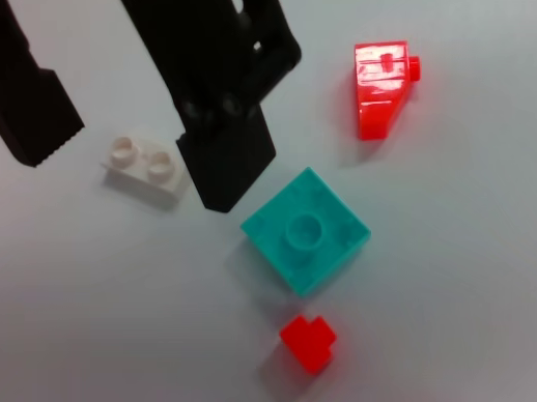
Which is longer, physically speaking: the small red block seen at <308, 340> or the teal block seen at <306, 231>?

the teal block

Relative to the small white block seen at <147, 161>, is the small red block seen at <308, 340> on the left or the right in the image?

right

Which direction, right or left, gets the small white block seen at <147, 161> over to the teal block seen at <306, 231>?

right

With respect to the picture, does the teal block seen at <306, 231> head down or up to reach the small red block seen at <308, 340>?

down

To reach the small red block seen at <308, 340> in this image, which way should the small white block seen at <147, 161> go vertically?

down

